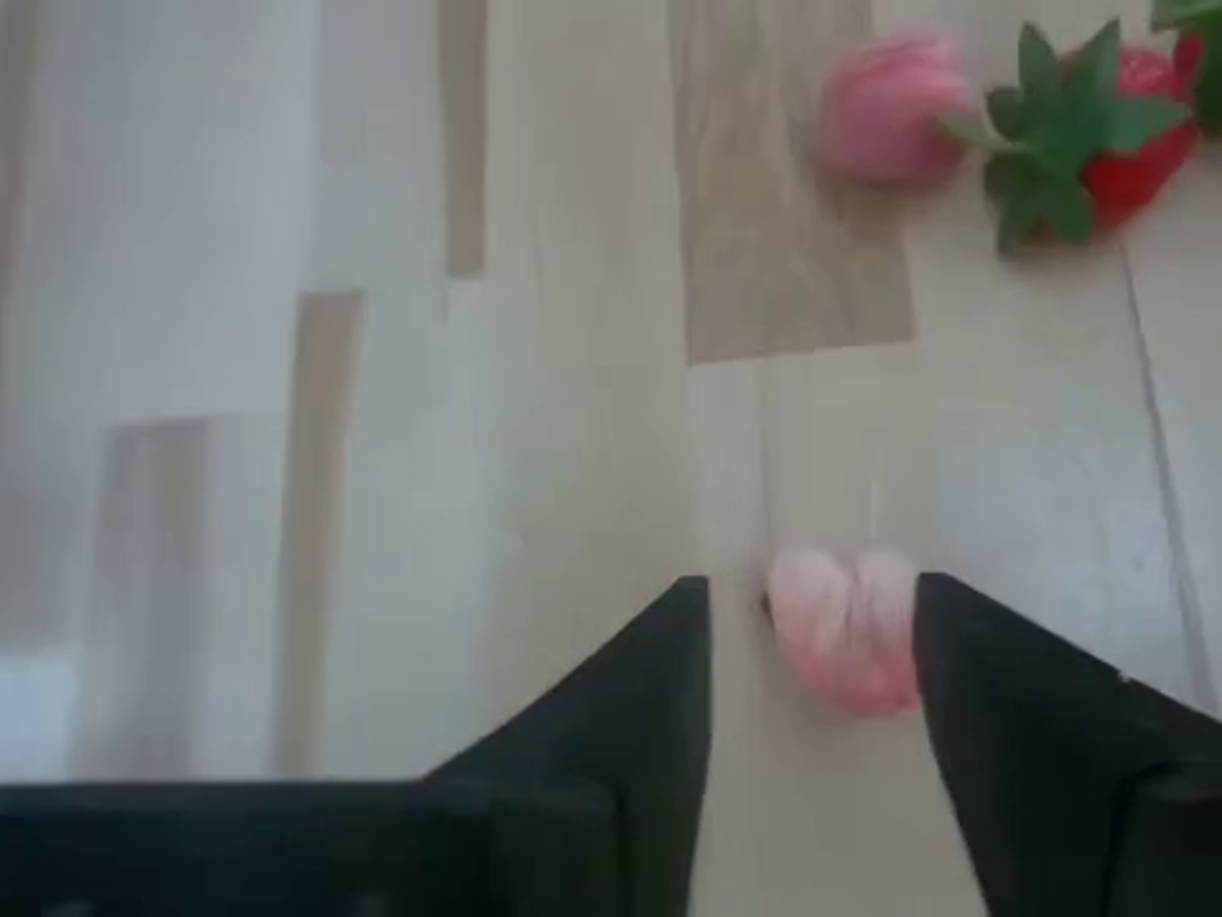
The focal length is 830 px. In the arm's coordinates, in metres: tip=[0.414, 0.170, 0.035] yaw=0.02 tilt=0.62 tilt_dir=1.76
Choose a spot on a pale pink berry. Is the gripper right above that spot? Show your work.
Pale pink berry: pixel (846, 627)
Where the gripper would land: (822, 618)
Error right in the picture ~ 0.004 m
Error up in the picture ~ -0.001 m
Picture right, in the arm's axes = (cos(yaw), sin(yaw)) = (cos(0.02), sin(0.02)) = (1.000, 0.020)
Picture up, in the arm's axes = (-sin(yaw), cos(yaw)) = (-0.020, 1.000)
Move = error right * picture right + error up * picture up = 0.004 * (1.000, 0.020) + (-0.001) * (-0.020, 1.000) = (0.004, -0.001) m
New position = tip + move = (0.414, 0.170) + (0.004, -0.001) = (0.418, 0.169) m
Length of the move = sqrt(0.004**2 + (-0.001)**2) = 0.004 m
Lined up (within 0.02 m)? 0.004 < 0.02, so yes
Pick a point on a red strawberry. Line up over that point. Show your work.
Red strawberry: pixel (1111, 149)
Where the gripper would land: (822, 618)
Error right in the picture ~ 0.053 m
Error up in the picture ~ 0.080 m
Picture right, in the arm's axes = (cos(yaw), sin(yaw)) = (cos(0.02), sin(0.02)) = (1.000, 0.020)
Picture up, in the arm's axes = (-sin(yaw), cos(yaw)) = (-0.020, 1.000)
Move = error right * picture right + error up * picture up = 0.053 * (1.000, 0.020) + 0.080 * (-0.020, 1.000) = (0.051, 0.081) m
New position = tip + move = (0.414, 0.170) + (0.051, 0.081) = (0.465, 0.251) m
Length of the move = sqrt(0.051**2 + 0.081**2) = 0.096 m
Lined up to begin with (within 0.02 m)? 0.096 >= 0.02, so no
